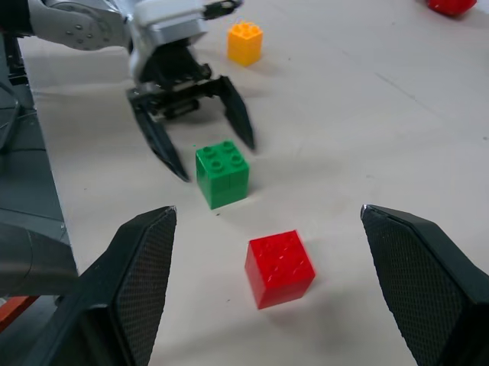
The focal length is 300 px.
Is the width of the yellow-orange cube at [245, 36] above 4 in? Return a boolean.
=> false
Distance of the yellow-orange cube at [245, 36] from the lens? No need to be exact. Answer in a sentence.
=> Seen from the camera, the yellow-orange cube at [245, 36] lies at a depth of 13 in.
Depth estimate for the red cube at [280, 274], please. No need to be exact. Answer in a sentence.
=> Relative to the camera, the red cube at [280, 274] sits at a depth of 7 in.
